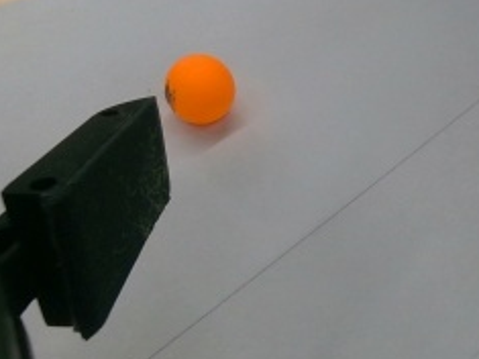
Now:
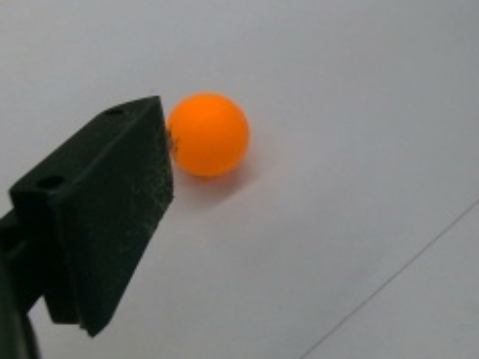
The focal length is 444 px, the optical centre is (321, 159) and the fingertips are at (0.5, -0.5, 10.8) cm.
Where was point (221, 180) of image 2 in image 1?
[213, 127]
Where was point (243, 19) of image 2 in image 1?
[232, 1]
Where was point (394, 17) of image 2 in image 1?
out of view
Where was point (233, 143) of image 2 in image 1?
[222, 96]
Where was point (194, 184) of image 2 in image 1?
[190, 131]
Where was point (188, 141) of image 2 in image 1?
[183, 95]
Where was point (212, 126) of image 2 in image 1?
[203, 82]
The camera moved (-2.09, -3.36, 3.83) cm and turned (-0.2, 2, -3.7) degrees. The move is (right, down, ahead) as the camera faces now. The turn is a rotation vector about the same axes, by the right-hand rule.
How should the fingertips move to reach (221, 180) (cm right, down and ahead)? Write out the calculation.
Match in image 1: (213, 127)
Lens distortion: small
Corrected for the turn = (213, 127) rotated by (0.2, -2, 3.7) degrees = (199, 118)
Shift in y = 118 - 180 = -62 px
Pixels from centre = 118 - 159 = -41 px
Depth = (focal length * move down - pixels from centre * move ahead) / shift = (444 * (-3.36) - (-41) * 3.83) / (-62) = (-1491.84 - (-157.03)) / (-62) = -1334.81 / (-62) = 21.5 cm
Right of the camera = (x - centre x) * depth / focal length = (221 - 321) * 21.5 / 444 = -4.8 cm
Down from the camera = (y - centre y) * depth / focal length = (180 - 159) * 21.5 / 444 = 1.0 cm
Offset = (right, down, depth) - fingertips = (-4.8, 1.0, 21.5) - (0.5, -0.5, 10.8) = (-5.3, 1.5, 10.7) cm
Would closing now pinch that exact spot? no
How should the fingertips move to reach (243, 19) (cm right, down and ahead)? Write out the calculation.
Match in image 1: (232, 1)
Lens distortion: small
Corrected for the turn = (232, 1) rotated by (0.2, -2, 3.7) degrees = (226, -8)
Shift in y = -8 - 19 = -27 px
Pixels from centre = -8 - 159 = -167 px
Depth = (focal length * move down - pixels from centre * move ahead) / shift = (444 * (-3.36) - (-167) * 3.83) / (-27) = (-1491.84 - (-639.61)) / (-27) = -852.23 / (-27) = 31.6 cm
Right of the camera = (x - centre x) * depth / focal length = (243 - 321) * 31.6 / 444 = -5.6 cm
Down from the camera = (y - centre y) * depth / focal length = (19 - 159) * 31.6 / 444 = -10.0 cm
Offset = (right, down, depth) - fingertips = (-5.6, -10.0, 31.6) - (0.5, -0.5, 10.8) = (-6.1, -9.5, 20.8) cm
Would closing now pinch that exact spot? no
